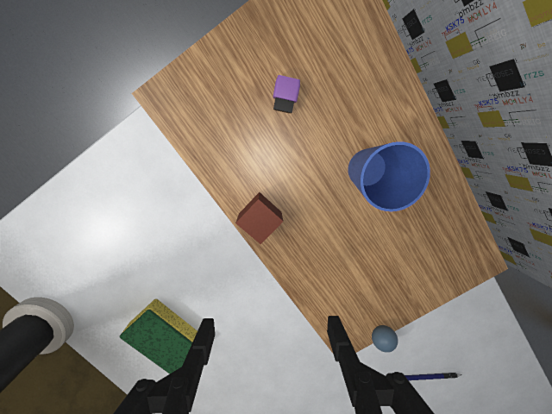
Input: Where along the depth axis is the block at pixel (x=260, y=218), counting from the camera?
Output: 32.9cm
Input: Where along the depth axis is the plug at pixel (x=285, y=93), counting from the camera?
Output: 31.3cm
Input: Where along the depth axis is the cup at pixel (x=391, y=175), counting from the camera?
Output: 34.3cm
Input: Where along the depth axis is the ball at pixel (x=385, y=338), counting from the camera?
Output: 39.9cm
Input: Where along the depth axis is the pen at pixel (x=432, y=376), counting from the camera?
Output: 45.9cm
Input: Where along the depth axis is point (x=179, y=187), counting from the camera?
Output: 35.9cm
